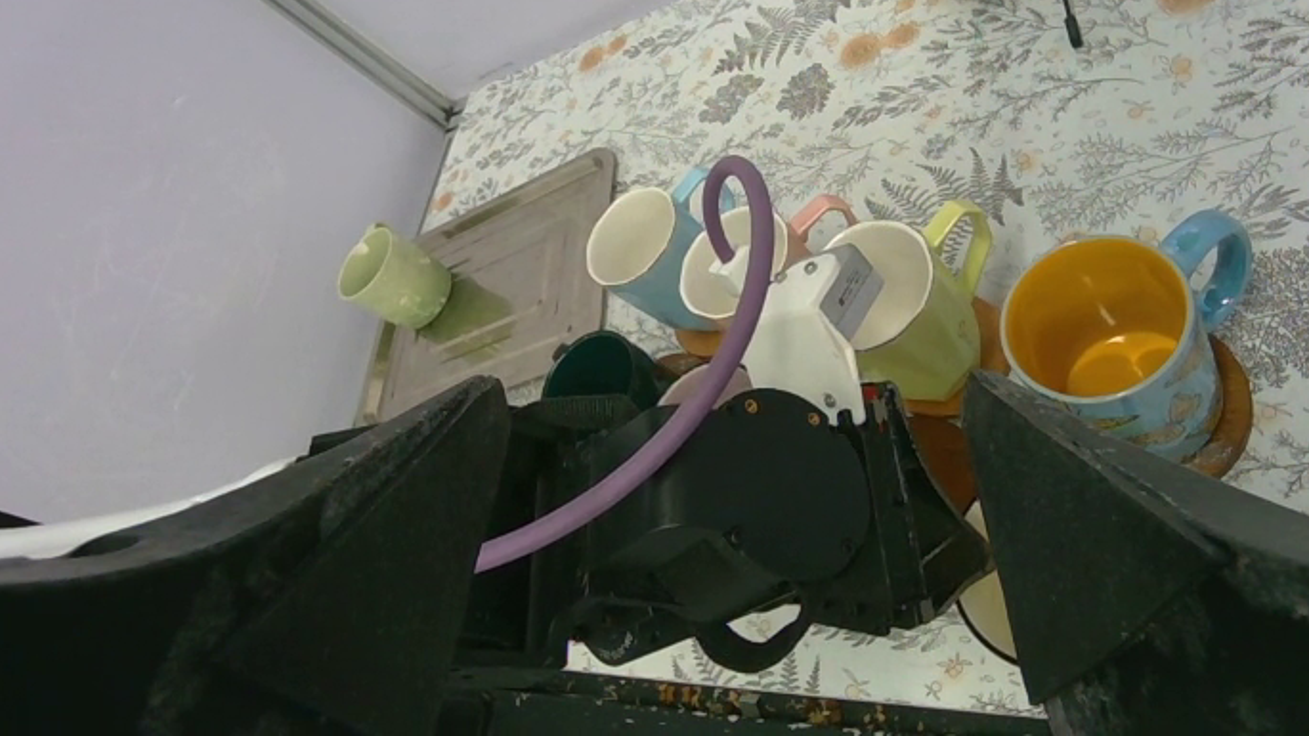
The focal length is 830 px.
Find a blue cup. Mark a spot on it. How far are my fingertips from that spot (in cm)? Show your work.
Where the fingertips would meet: pixel (733, 388), depth ≈ 14.9 cm
Blue cup: pixel (643, 234), depth ≈ 61.3 cm
Ahead = object depth - fingertip depth = 61.3 - 14.9 = 46.4 cm
Right of the fingertips ≈ -6.9 cm
Down from the fingertips ≈ -5.7 cm
Distance = √(ahead² + right² + down²) = √(46.4² + (-6.9)² + (-5.7)²) = 47.3 cm
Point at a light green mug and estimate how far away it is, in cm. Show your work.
Location: (394, 281)
Edges: (349, 252), (441, 308)
Size in the image = √((441 - 349)² + (308 - 252)²) = 108 px
Physical size ≈ 11.7 cm
Distance = focal length · physical size / size in the image = 830 · 11.7 / 108 = 89.9 cm
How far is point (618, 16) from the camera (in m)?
1.002
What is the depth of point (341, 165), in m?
1.049
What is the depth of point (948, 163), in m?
0.627
